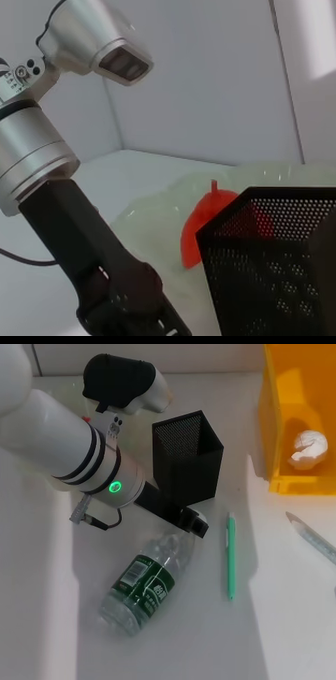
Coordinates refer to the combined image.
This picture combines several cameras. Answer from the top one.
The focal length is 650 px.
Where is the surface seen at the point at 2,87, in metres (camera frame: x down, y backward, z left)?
(-0.045, -0.357, 0.092)

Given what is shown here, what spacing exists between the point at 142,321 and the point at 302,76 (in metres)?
0.44

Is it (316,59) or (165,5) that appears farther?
(165,5)

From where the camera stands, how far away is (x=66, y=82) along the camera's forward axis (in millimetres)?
1026

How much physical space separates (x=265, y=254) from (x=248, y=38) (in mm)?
430

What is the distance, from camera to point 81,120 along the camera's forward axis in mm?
1050

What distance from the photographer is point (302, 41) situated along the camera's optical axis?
0.69 metres

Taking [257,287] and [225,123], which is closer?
[257,287]

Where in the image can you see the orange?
(192, 241)

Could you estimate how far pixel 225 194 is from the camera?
558 mm

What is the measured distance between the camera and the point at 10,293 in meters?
0.65

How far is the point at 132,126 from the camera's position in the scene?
1.04m

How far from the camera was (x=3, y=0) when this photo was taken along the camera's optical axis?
95.1 centimetres

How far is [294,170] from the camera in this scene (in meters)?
0.64

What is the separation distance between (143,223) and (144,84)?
38.4 cm

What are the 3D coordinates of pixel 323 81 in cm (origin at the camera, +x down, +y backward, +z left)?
(-8.9, -68.9, -15.9)

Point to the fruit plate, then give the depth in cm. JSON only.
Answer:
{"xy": [161, 206], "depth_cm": 64.8}

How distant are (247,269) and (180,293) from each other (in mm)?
182

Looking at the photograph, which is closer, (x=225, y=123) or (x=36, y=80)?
(x=36, y=80)
